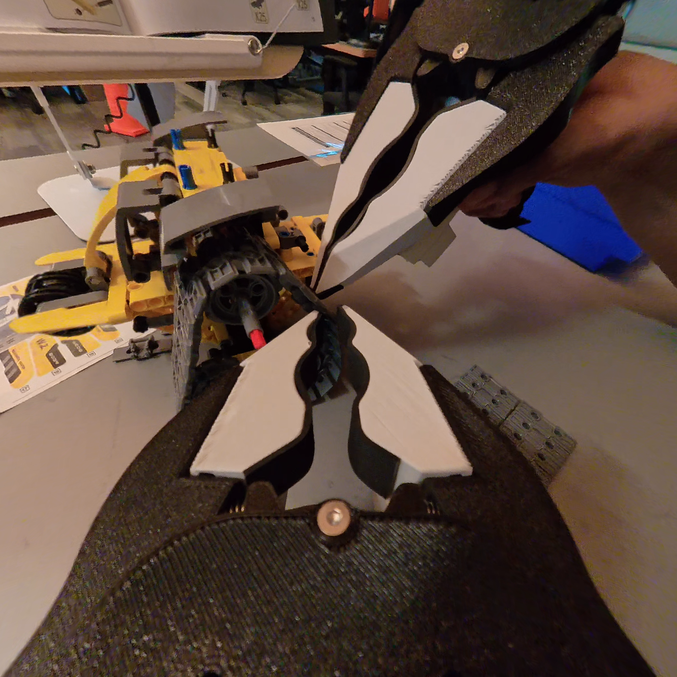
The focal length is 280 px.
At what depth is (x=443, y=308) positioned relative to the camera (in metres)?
0.267

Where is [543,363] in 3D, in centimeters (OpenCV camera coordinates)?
(16.9, 2.0, 23.5)

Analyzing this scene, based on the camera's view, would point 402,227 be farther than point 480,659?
Yes

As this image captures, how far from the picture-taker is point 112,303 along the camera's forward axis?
134mm

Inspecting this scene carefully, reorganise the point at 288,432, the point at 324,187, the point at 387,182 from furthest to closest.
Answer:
1. the point at 324,187
2. the point at 387,182
3. the point at 288,432

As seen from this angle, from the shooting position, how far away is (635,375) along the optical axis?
23.5 centimetres

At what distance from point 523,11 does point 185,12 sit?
0.854 ft

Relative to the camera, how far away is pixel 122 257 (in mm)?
118

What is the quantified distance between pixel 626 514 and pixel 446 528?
7.93 inches

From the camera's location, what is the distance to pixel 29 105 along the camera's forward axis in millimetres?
2485

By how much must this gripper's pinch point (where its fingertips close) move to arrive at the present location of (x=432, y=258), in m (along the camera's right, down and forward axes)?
(0.054, -0.031, 0.010)

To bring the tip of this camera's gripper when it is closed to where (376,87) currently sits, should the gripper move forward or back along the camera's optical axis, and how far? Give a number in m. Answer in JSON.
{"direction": "back", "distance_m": 0.018}

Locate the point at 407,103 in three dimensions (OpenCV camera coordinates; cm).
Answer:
(3.0, -10.3, 12.4)

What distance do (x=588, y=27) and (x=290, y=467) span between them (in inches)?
6.27

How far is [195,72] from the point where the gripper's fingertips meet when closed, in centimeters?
26.9

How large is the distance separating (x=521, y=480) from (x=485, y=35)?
0.149 meters

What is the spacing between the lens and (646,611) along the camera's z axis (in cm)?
13.9

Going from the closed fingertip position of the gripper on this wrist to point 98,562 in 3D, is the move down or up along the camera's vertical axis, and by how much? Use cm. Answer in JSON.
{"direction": "down", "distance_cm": 5.3}

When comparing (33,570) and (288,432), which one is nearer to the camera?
(288,432)

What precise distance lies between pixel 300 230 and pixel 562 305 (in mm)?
271

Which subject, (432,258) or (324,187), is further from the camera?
(324,187)

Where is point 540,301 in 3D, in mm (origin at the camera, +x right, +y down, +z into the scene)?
(203, -37, 286)

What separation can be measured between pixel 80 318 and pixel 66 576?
11.8 centimetres

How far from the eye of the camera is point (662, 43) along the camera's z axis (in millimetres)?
4062

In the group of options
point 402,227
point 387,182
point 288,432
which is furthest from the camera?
point 387,182

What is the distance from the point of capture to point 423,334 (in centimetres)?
24.4

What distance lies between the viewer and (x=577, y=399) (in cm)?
21.5
